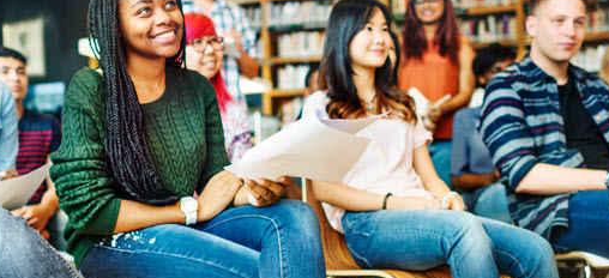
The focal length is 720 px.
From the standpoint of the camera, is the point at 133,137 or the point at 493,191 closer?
the point at 133,137

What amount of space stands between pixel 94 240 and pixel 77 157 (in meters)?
0.18

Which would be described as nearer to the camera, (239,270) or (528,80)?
(239,270)

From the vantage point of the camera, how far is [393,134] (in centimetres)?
216

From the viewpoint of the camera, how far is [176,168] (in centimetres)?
165

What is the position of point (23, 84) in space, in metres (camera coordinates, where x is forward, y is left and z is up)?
(3.36, 1.35, 0.26)

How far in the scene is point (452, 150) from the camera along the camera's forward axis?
2894 mm

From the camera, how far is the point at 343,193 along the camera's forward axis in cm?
196

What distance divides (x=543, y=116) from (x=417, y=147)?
0.37 m

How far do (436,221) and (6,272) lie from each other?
1034 mm

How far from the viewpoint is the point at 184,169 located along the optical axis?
5.46 ft

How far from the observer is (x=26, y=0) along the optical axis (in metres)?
8.32

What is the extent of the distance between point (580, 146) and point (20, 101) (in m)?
2.41

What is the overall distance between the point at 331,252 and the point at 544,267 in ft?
1.74

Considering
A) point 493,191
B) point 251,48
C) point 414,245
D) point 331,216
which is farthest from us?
point 251,48

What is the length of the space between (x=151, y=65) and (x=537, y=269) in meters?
1.03

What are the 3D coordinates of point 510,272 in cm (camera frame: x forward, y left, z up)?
(180, -49, -32)

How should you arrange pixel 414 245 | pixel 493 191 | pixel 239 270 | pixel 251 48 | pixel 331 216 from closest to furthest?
pixel 239 270
pixel 414 245
pixel 331 216
pixel 493 191
pixel 251 48

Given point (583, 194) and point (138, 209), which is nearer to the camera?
point (138, 209)

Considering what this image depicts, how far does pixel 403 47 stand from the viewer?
3.84 metres

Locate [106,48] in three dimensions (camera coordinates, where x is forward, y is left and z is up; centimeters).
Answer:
(163, 46, 21)

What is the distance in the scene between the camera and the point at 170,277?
144cm

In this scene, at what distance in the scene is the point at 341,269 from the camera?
1.90m
